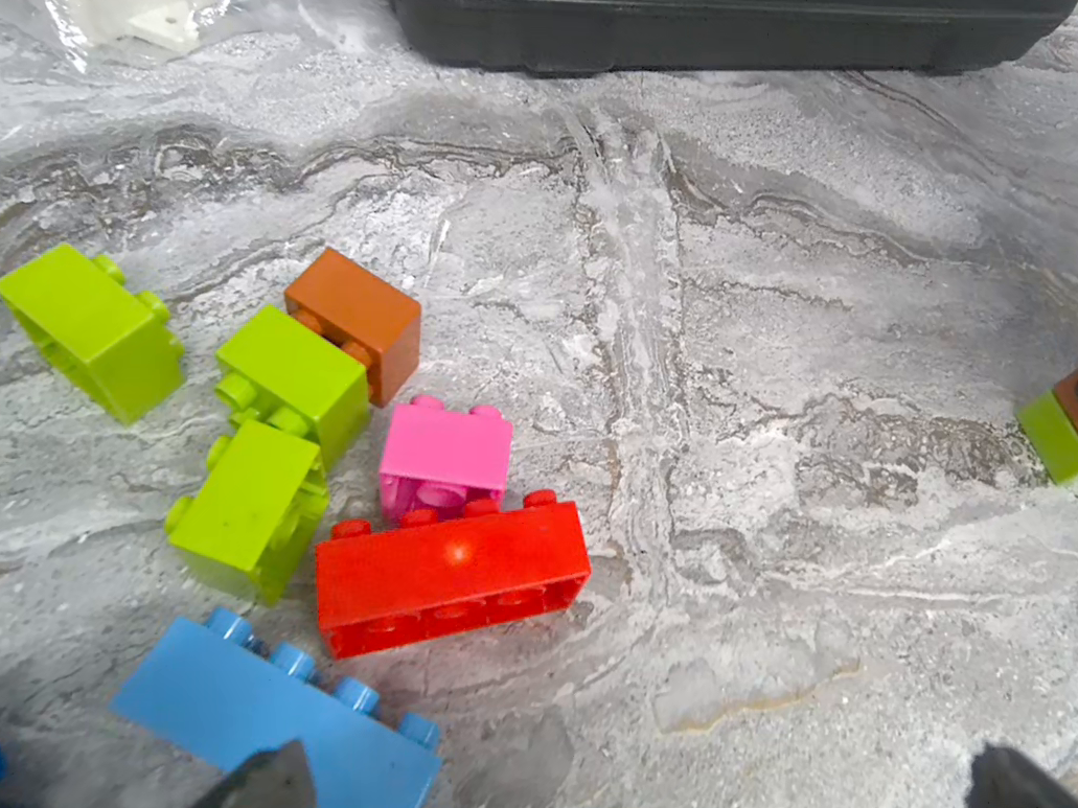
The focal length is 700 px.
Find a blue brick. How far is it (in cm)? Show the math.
Pixel: (225, 696)
Endpoints: (152, 650), (424, 800)
Size in pixels = sqrt((424 - 152)^2 + (800 - 650)^2) = 311 px
Physical size: about 6.3 cm
Distance = focal length * physical size / size in pixels = 700 * 6.3 / 311 = 14.2 cm
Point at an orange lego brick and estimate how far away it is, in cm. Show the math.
Pixel: (343, 300)
Endpoints: (338, 345), (396, 288)
Size in pixels = sqrt((396 - 338)^2 + (345 - 288)^2) = 81 px
Physical size: about 2.2 cm
Distance = focal length * physical size / size in pixels = 700 * 2.2 / 81 = 19.0 cm
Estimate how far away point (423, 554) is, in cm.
16.8
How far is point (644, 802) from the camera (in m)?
0.185
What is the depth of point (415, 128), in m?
0.277
